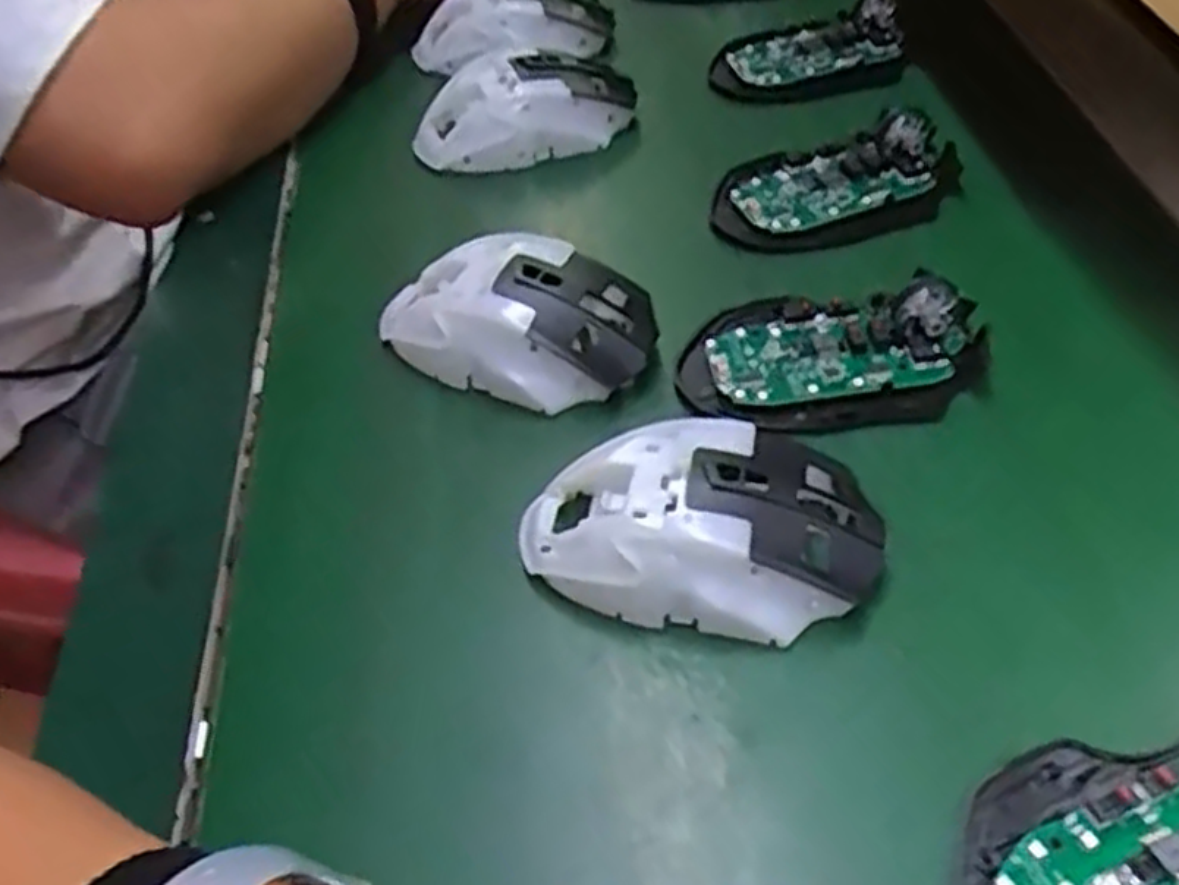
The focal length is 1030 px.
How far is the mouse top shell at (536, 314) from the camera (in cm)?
40.5
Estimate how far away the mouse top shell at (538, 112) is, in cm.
50.6
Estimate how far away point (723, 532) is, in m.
0.312
